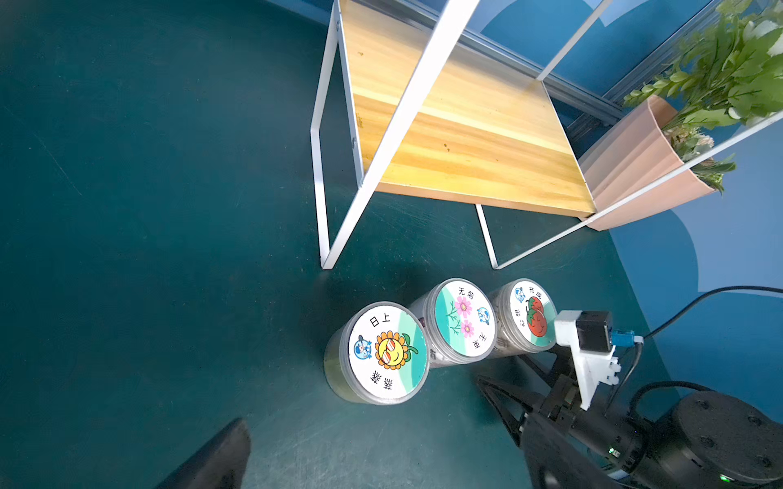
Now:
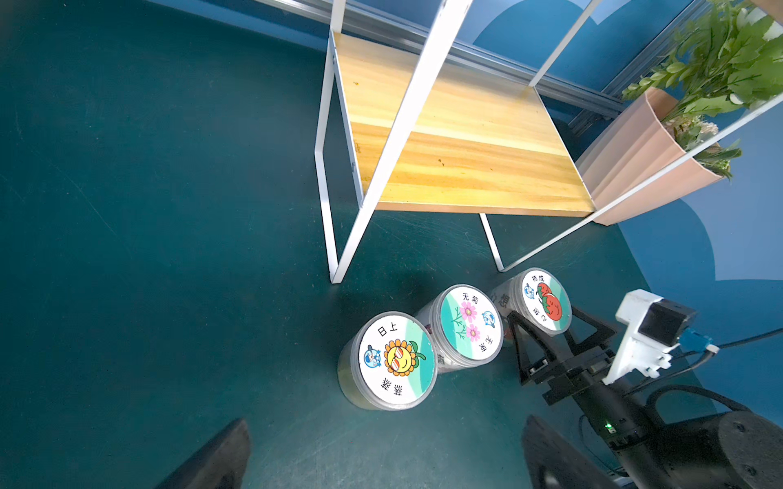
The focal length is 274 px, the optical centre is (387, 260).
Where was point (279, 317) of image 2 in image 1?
[265, 301]
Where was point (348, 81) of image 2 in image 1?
[353, 50]
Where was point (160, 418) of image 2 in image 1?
[126, 403]
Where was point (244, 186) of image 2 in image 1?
[232, 158]
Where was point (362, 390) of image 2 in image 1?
[350, 383]
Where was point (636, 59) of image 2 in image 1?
[638, 67]
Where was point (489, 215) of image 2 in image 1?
[489, 209]
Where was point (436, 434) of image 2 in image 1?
[422, 430]
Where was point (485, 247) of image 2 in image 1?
[480, 243]
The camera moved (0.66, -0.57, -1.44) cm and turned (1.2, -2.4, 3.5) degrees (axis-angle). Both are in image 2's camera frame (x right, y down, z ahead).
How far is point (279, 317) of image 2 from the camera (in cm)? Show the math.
Match in image 1: (265, 301)
Lens distortion: small
With the camera's turn undone = (265, 301) rotated by (-1.2, 2.4, -3.5) degrees = (281, 313)
Disparity in y = 313 − 317 = -4 px, too small to triangulate
Estimated depth ≈ 30.3 cm
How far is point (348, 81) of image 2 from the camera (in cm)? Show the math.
Match in image 1: (353, 50)
Lens distortion: small, but non-square pixels can throw off triangulation
Estimated depth ≈ 25.0 cm
